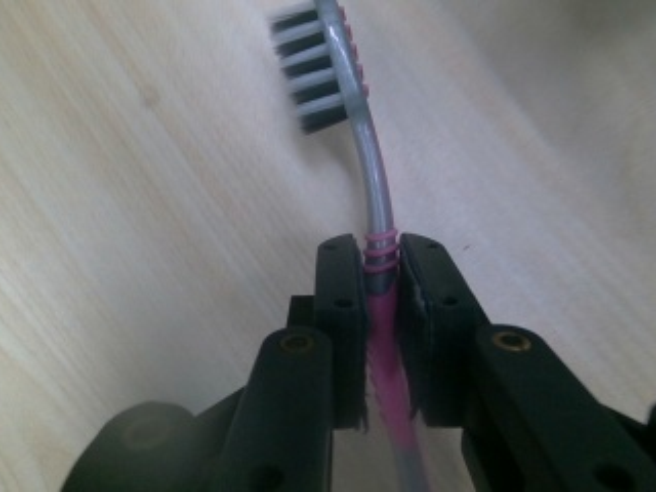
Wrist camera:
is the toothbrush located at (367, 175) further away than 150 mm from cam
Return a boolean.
False
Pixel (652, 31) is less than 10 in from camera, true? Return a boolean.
True
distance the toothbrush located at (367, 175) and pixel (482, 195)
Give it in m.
Roughly 0.043 m
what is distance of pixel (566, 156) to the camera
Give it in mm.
Roughly 120 mm
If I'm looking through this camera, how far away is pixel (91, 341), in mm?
Roughly 123 mm
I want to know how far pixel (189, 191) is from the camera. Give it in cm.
Roughly 12.3 cm
